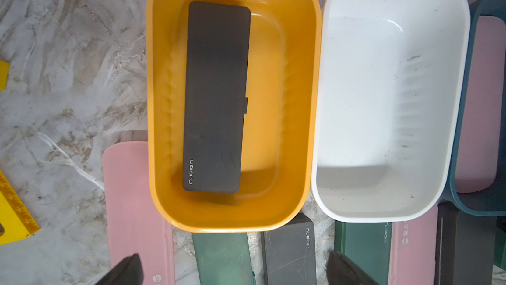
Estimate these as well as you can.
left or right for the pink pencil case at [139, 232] Left!
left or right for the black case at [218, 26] Left!
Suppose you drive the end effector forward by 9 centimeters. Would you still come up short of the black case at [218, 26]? Yes.
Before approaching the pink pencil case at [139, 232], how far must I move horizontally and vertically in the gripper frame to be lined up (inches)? The sideways and vertical offset from the gripper's axis to the pink pencil case at [139, 232] is 4.7 inches to the left and 4.6 inches down.
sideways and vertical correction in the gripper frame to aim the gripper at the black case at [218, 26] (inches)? Aligning the claw with the black case at [218, 26] in gripper coordinates takes 0.7 inches to the left and 3.8 inches up.
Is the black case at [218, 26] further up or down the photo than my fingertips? In the photo, the black case at [218, 26] appears further up.
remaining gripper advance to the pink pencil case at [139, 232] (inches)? The pink pencil case at [139, 232] is 4.9 inches ahead.
